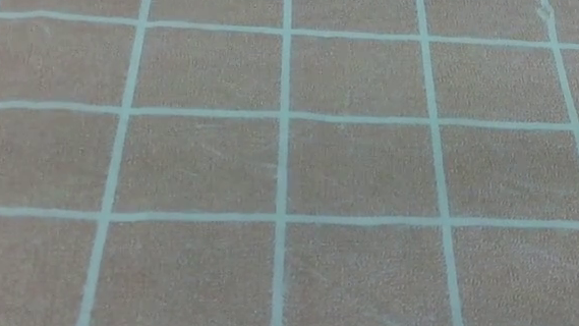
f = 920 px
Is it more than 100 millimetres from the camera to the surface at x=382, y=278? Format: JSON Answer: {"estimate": true}
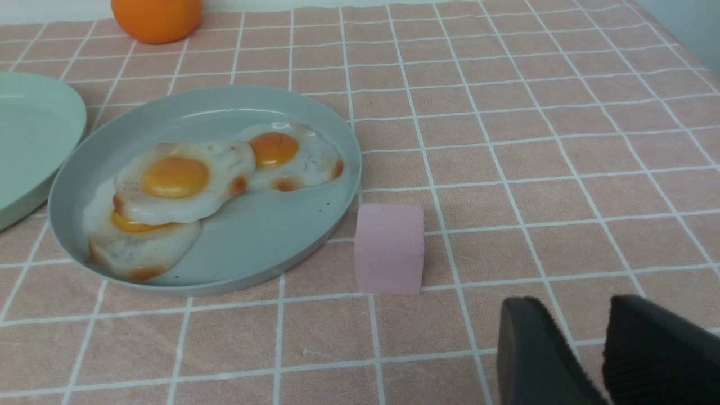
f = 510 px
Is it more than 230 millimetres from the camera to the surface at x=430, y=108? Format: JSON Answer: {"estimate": true}
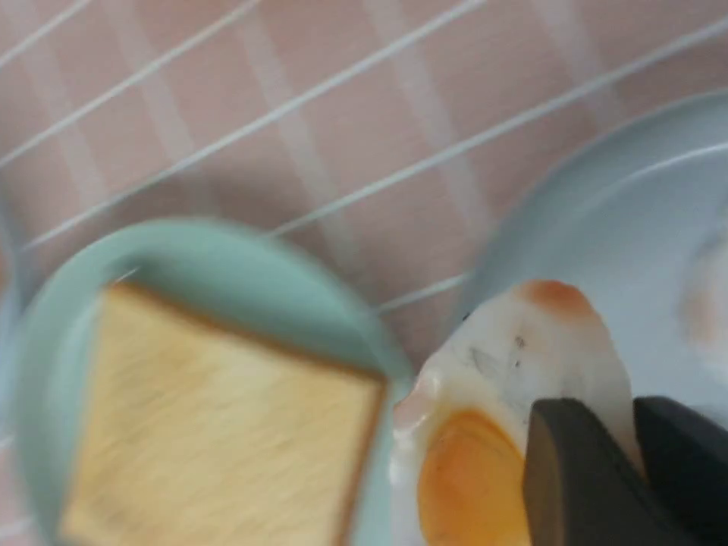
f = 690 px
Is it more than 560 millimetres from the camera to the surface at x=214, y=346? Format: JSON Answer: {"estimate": false}
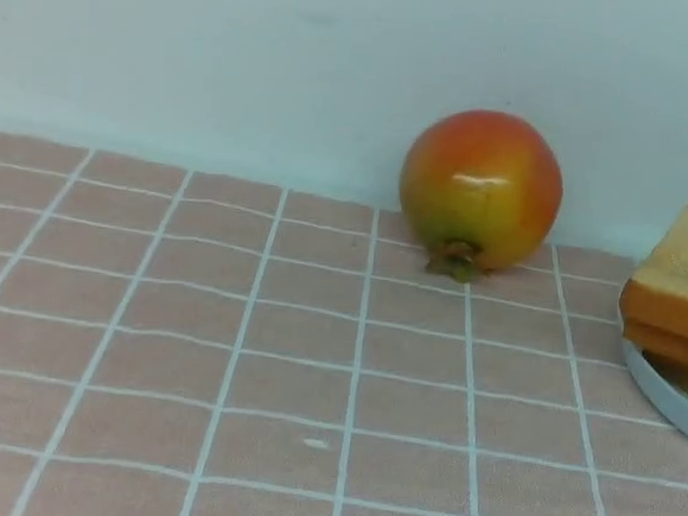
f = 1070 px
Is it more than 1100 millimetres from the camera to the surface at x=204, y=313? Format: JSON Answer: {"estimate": false}
